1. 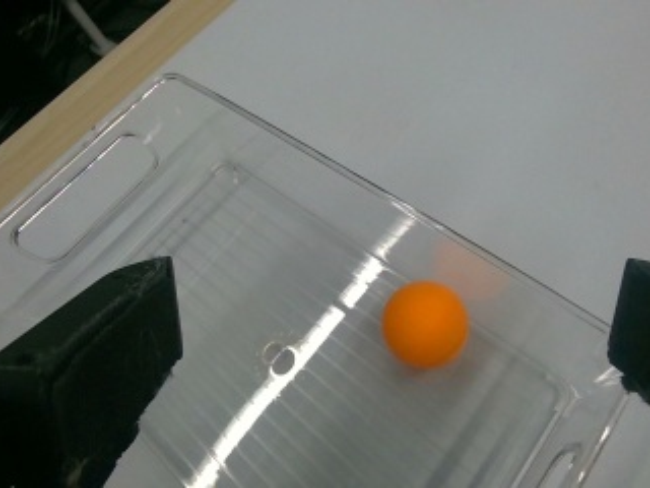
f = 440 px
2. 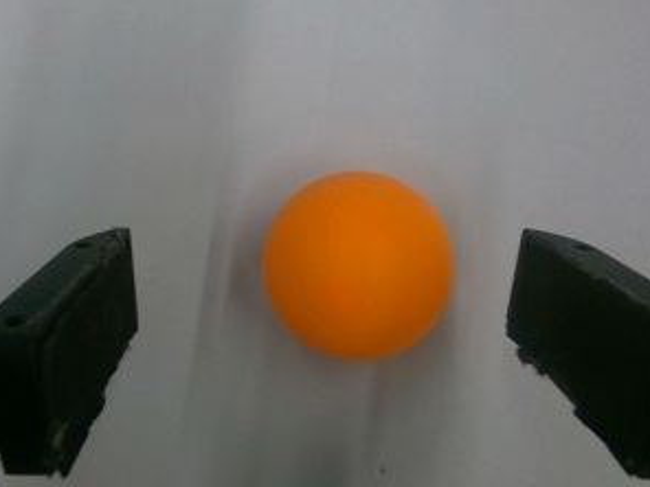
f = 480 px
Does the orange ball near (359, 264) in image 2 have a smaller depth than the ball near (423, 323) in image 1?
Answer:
yep
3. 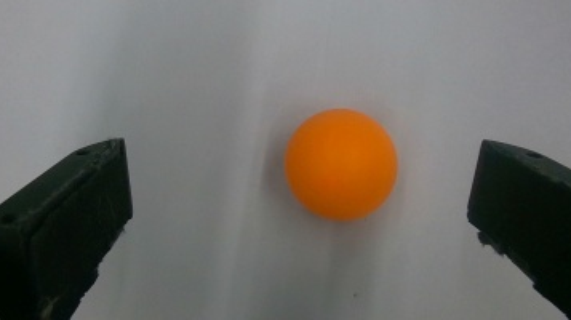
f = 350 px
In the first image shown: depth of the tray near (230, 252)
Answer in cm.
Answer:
27.4
